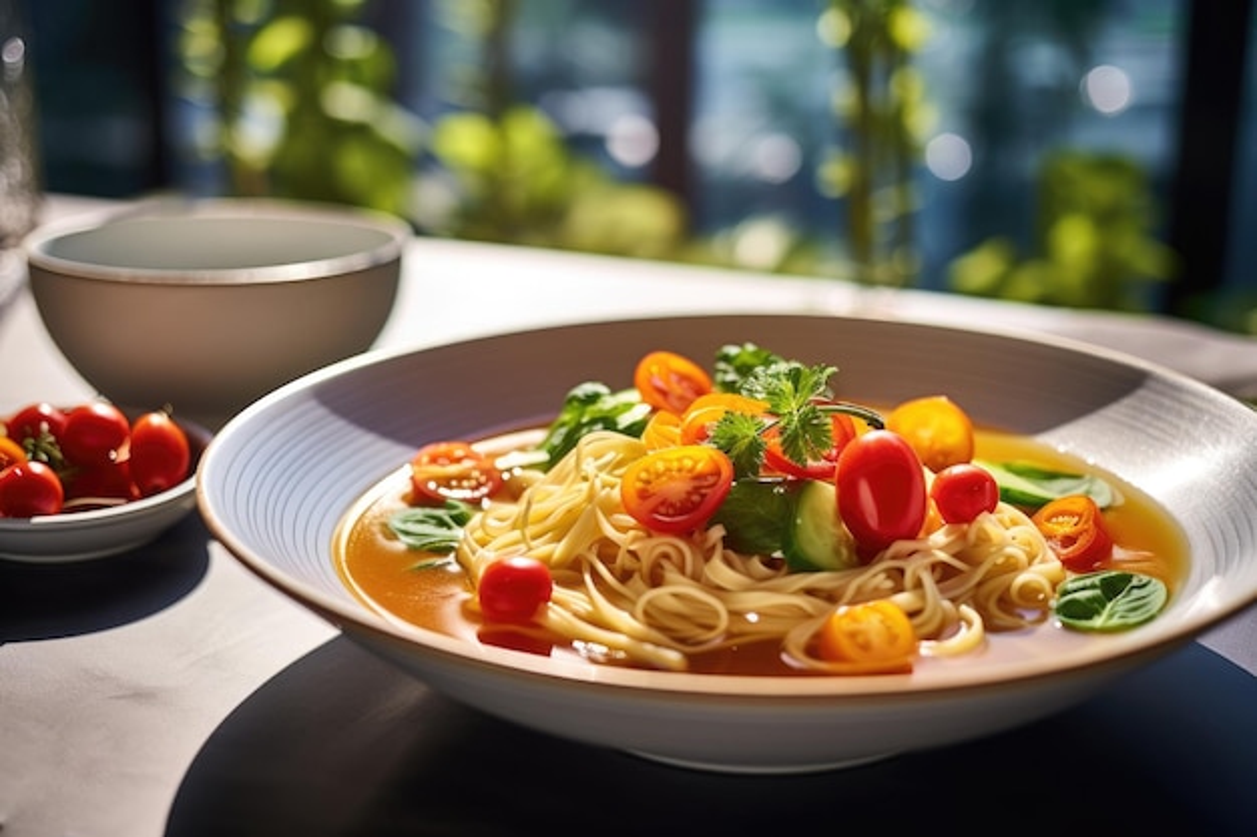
[request] Please work out how wide the red cherry tomato near (880,490) is. A rough figure will do. Write numbers in words.
[reply] two centimetres
[request] The orange cherry tomato near (677,488) — depth? A rough figure will do. Write numbers in words.
[reply] fifty-eight centimetres
[request] How wide do my fingers need to spread to hold the orange cherry tomato near (677,488)? A rough figure will do. Write numbers in words.
[reply] three centimetres
[request] Actual length of the white ceramic bowl near (213,296), please. A rough figure will do. Write numbers in words.
[reply] twelve centimetres
[request] In terms of depth, which comes first from the camera: the white ceramic bowl near (213,296) or the yellow cherry tomato near (868,635)?
[reply] the yellow cherry tomato
[request] Checking: how far is the parsley sprig near (788,414) from my camera right now? A rough figure will do. Write numbers in words.
[reply] fifty-nine centimetres
